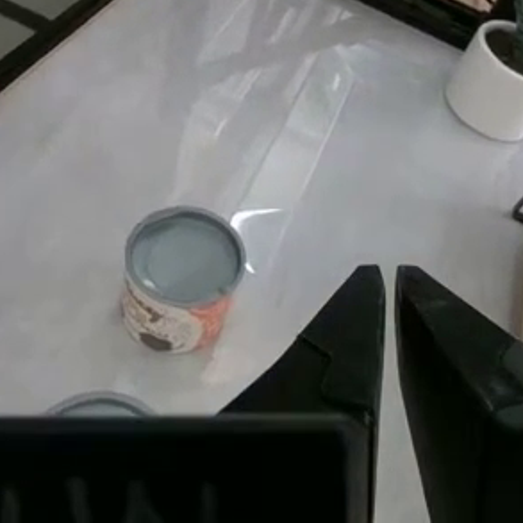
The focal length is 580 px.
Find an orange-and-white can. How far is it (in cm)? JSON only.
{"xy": [186, 277], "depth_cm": 31.0}
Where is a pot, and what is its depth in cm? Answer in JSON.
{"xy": [509, 77], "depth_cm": 52.0}
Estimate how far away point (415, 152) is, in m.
0.52
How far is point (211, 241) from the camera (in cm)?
32.7
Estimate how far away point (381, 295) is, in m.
0.09
